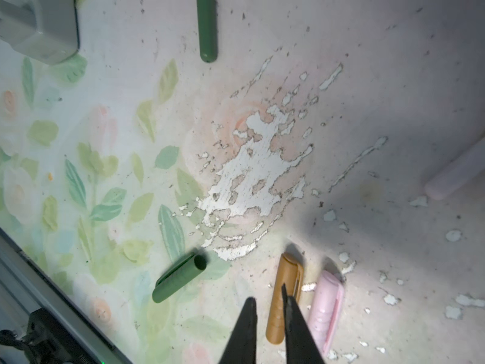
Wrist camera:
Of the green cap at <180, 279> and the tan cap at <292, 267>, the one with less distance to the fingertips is the tan cap.
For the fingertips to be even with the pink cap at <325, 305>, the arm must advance 0.020 m.
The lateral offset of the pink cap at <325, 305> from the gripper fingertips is 0.036 m to the right.
